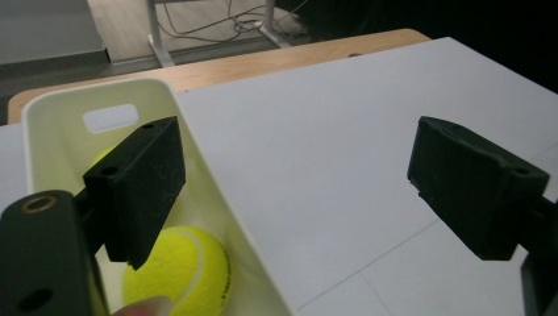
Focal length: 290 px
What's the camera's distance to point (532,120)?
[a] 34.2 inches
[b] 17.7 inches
[b] 17.7 inches
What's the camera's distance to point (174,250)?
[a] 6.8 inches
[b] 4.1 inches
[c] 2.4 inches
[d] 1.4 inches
[a] 6.8 inches
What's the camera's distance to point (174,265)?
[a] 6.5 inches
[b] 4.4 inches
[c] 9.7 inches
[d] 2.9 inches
[a] 6.5 inches
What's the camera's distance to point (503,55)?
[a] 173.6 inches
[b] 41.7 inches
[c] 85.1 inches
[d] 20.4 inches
[b] 41.7 inches
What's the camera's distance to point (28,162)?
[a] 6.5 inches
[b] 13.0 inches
[a] 6.5 inches
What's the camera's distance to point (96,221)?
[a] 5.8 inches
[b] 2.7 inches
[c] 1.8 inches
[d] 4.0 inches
[b] 2.7 inches
